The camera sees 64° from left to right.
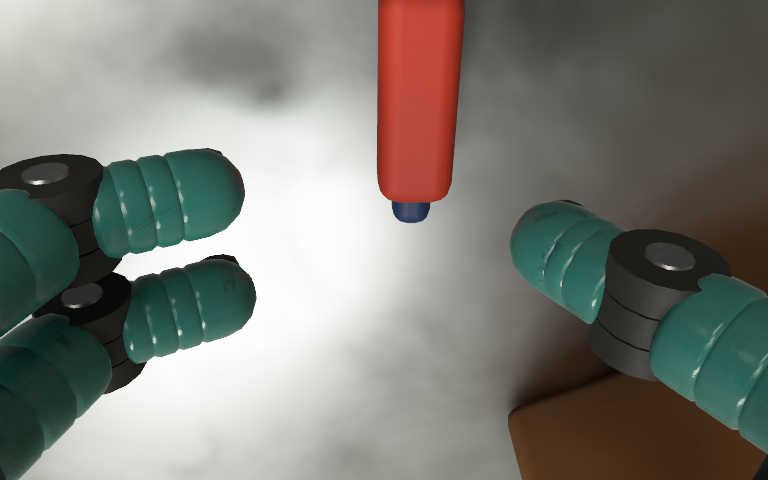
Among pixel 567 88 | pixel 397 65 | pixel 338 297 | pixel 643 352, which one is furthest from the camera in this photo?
pixel 338 297

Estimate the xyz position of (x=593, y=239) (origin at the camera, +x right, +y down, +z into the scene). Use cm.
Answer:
(3.6, 0.0, 10.4)

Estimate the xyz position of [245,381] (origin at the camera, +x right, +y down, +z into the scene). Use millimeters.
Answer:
(-45, 46, 198)

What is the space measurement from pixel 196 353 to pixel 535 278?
4.77 inches

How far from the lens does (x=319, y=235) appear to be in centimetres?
17.1

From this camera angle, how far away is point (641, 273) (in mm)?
93

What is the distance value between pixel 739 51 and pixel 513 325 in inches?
3.75

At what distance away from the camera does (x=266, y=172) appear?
160mm

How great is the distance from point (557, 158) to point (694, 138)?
36 millimetres

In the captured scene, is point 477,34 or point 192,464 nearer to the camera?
point 477,34

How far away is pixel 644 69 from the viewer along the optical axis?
0.489 ft

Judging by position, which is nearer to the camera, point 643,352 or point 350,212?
point 643,352

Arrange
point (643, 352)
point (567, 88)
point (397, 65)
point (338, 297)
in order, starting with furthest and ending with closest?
1. point (338, 297)
2. point (567, 88)
3. point (397, 65)
4. point (643, 352)

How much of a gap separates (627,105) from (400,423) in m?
0.126

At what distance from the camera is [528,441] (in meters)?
0.191

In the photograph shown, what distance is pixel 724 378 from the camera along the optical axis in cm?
8.4

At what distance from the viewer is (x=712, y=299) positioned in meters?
0.088

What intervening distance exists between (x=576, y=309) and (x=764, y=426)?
0.033 m

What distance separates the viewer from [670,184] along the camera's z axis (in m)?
0.166

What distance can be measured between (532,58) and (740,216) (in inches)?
3.09

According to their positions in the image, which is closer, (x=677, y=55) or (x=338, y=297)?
(x=677, y=55)

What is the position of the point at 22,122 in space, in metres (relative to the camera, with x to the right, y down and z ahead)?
(-0.089, -0.029, 0.151)

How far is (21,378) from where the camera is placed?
8.9cm
